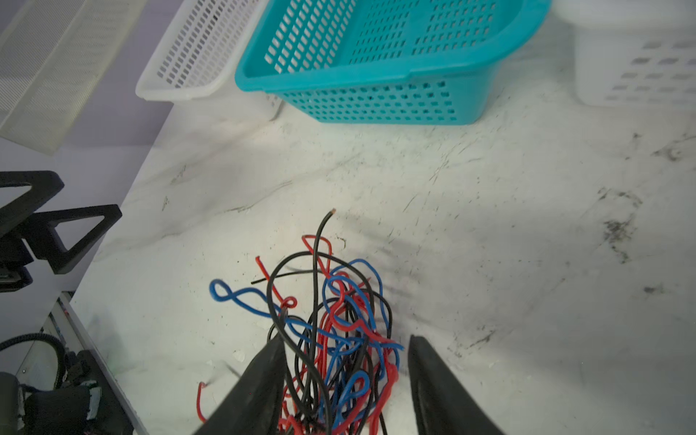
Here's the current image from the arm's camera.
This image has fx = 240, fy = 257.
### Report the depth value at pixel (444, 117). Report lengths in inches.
8.6 in.

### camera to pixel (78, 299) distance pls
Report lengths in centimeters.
47.3 cm.

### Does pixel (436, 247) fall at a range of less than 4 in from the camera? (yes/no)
No.

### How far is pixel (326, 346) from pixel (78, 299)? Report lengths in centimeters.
57.9 cm.

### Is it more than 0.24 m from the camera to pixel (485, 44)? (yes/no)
No.

